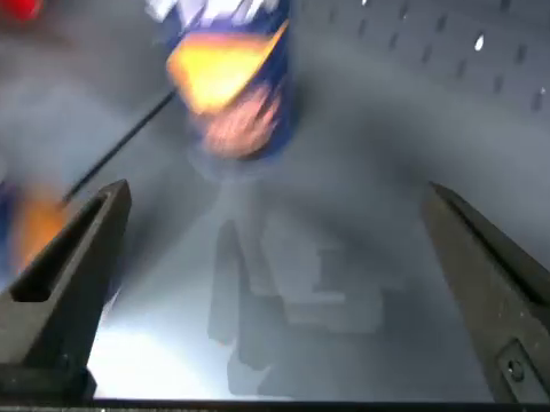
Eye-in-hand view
* **range pixel (38, 137) to pixel (26, 321) (meters):** 0.230
* **lens-to-pixel (358, 292) distance (meters):** 0.208
* **pixel (315, 387) depth (from camera) (meters):** 0.186
* **pixel (342, 383) depth (from camera) (meters):** 0.187
* **camera-nearest of pixel (219, 216) and pixel (26, 321):** pixel (26, 321)
